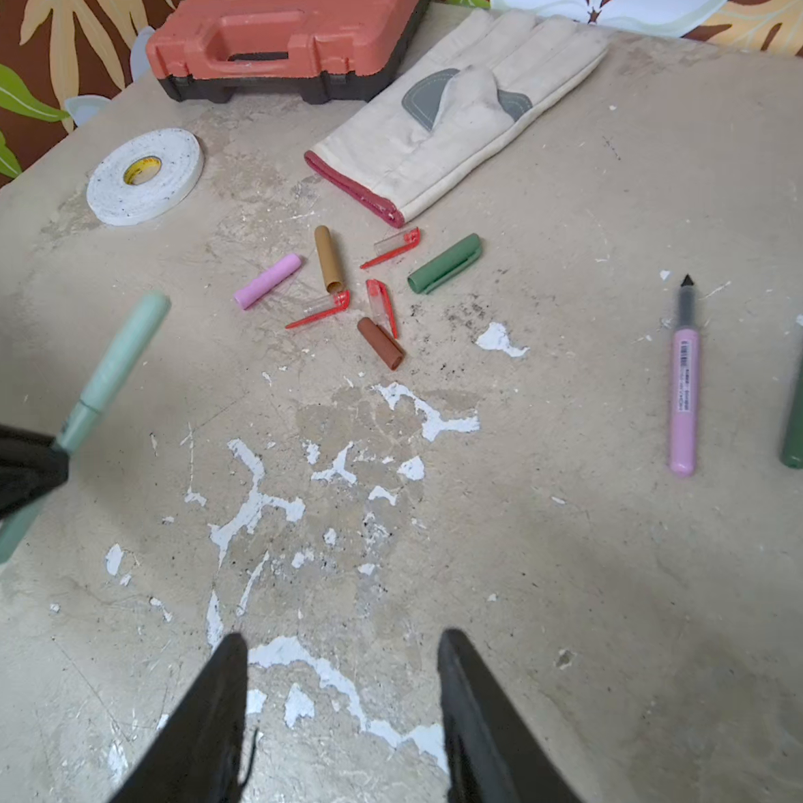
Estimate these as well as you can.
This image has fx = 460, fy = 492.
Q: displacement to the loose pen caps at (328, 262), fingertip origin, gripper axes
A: You'd move 9 millimeters left, 20 millimeters up and 281 millimeters forward.
